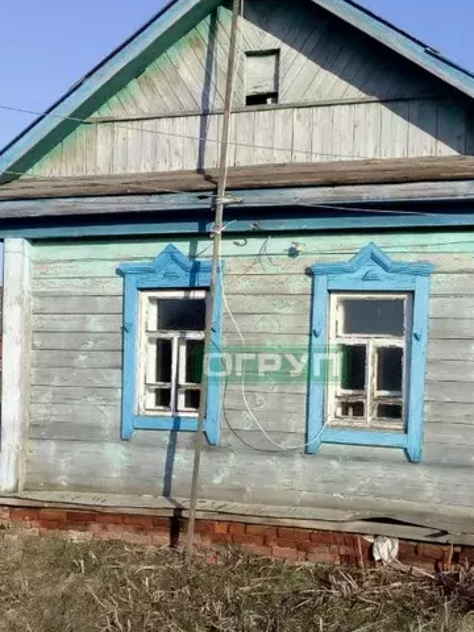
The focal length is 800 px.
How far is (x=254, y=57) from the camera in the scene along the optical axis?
7.43 metres

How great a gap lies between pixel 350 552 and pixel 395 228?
8.67 feet

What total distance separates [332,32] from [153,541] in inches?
186

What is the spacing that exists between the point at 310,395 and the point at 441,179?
2033 mm

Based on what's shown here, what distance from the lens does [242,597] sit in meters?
5.78

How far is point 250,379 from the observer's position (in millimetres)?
6933

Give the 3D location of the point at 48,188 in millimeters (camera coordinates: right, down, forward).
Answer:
(-1752, -1174, 7613)

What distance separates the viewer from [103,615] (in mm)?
5587

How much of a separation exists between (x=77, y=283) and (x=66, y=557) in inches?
98.0

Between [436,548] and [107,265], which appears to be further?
[107,265]

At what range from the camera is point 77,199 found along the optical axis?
7.27 meters

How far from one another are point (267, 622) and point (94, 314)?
3.36 metres

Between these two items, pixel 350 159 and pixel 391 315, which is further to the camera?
pixel 391 315

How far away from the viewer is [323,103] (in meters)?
7.09

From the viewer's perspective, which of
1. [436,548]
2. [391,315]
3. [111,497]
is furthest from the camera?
[391,315]

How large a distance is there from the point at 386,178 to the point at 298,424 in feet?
7.05

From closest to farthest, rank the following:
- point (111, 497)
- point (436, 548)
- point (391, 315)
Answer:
point (436, 548)
point (111, 497)
point (391, 315)

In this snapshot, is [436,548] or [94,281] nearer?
[436,548]

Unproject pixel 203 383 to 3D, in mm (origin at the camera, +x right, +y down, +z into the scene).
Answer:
(-272, 552, 6500)

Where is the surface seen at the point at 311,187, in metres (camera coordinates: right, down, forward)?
(0.61, -1.04, 6.55)

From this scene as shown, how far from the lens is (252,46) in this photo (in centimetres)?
740

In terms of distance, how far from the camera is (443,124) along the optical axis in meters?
6.76

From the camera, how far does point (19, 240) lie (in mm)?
7695
